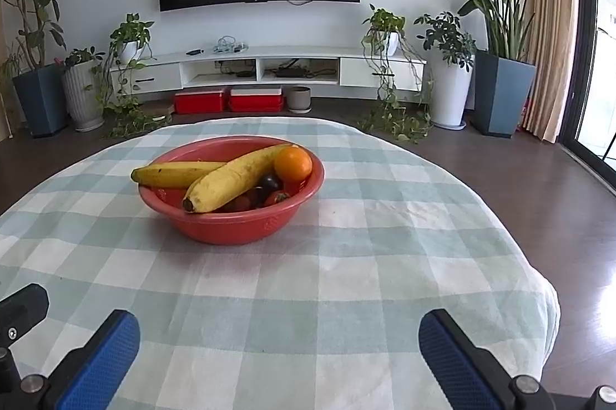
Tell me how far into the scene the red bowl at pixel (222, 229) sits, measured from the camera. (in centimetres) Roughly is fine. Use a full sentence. From where the picture was taken, the red bowl at pixel (222, 229) is about 30 centimetres away.
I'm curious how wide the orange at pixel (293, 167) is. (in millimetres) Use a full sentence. From the image, the width of the orange at pixel (293, 167) is estimated at 37 millimetres.
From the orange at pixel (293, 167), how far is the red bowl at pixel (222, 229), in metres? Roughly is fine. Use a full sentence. The direct distance between the orange at pixel (293, 167) and the red bowl at pixel (222, 229) works out to 0.09 metres.
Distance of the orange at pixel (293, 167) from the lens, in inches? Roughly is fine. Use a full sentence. In this image, the depth of the orange at pixel (293, 167) is roughly 13 inches.
